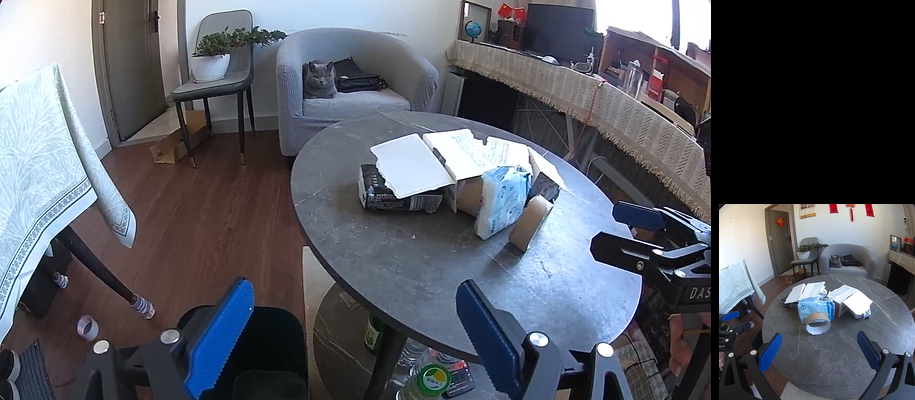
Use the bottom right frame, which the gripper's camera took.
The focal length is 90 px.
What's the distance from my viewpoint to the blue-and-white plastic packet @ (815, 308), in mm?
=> That's 189mm.
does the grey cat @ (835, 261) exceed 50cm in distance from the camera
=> Yes.
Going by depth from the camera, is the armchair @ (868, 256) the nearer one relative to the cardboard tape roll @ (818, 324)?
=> No.
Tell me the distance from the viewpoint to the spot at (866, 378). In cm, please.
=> Estimated at 9.6cm.
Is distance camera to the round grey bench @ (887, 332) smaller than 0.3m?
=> Yes.
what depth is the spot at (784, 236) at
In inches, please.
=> Approximately 82.9in.
